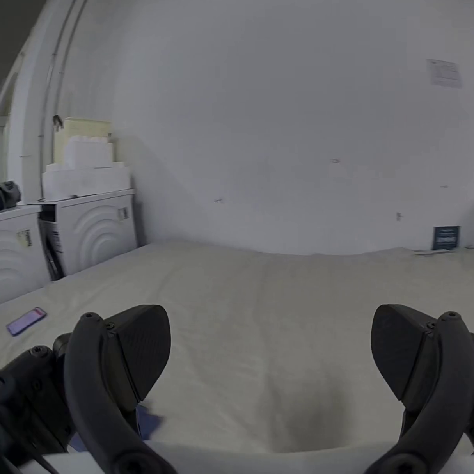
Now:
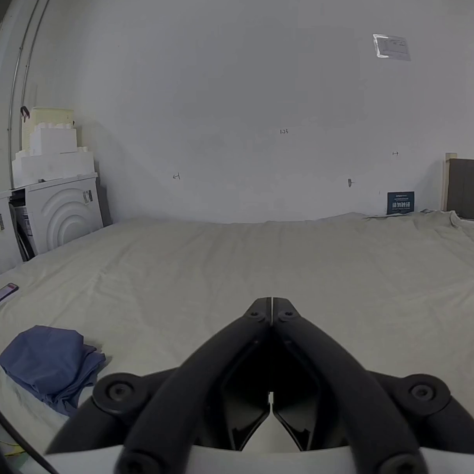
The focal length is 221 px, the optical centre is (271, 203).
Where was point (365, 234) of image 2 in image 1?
[415, 275]
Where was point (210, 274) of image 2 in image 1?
[263, 321]
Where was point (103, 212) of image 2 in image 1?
[138, 230]
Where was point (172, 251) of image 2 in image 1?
[217, 287]
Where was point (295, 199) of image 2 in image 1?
[342, 231]
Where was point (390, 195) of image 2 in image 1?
[436, 229]
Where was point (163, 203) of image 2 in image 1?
[202, 226]
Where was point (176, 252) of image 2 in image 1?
[222, 289]
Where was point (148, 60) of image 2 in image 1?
[188, 76]
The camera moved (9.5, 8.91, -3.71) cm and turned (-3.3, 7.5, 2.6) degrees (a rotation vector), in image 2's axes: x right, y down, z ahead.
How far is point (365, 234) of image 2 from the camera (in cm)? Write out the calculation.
Same point in image 1: (415, 275)
Lens distortion: too large to triangulate
Depth by eye ≈ 82.4 cm
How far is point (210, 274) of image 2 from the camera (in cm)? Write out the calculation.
Same point in image 1: (263, 321)
Lens distortion: too large to triangulate
Depth by eye ≈ 59.6 cm
